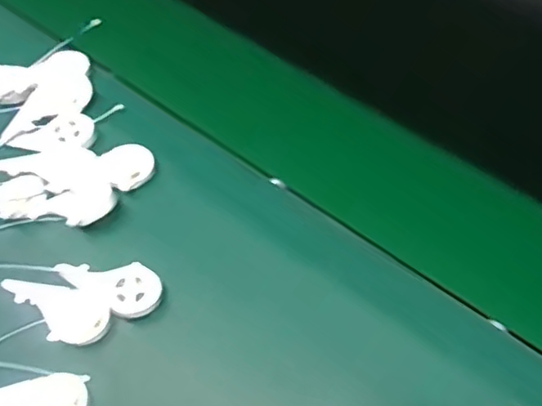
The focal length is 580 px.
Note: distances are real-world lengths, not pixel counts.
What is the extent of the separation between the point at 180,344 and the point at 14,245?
195mm

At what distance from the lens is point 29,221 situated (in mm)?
567

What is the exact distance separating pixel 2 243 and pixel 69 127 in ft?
0.426

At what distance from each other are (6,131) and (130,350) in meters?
0.269

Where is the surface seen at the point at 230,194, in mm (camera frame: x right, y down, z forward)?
(-38, -6, 569)

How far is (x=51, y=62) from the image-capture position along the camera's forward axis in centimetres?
64.3

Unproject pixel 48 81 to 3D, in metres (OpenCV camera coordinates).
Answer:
(-0.225, -0.122, 0.630)

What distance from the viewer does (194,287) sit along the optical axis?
0.516m

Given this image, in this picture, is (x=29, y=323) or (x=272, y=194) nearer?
(x=29, y=323)

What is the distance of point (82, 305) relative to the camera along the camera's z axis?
0.501 meters

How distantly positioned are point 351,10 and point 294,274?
0.757 meters

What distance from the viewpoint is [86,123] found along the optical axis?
0.613 m

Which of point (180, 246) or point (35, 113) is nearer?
point (180, 246)

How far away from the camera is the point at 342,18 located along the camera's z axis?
113.4cm

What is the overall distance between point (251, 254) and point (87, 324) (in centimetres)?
15.1

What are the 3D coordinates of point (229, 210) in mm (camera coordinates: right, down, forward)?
(-38, 8, 557)

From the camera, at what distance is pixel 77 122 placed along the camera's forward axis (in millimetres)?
606

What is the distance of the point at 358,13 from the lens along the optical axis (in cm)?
111.6

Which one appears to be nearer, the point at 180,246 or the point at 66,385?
the point at 66,385

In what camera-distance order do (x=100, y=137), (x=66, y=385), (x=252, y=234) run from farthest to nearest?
(x=100, y=137)
(x=252, y=234)
(x=66, y=385)

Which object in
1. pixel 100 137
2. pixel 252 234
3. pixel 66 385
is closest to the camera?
pixel 66 385

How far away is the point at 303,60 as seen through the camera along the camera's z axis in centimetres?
118.4

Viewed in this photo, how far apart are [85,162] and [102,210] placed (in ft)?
0.226
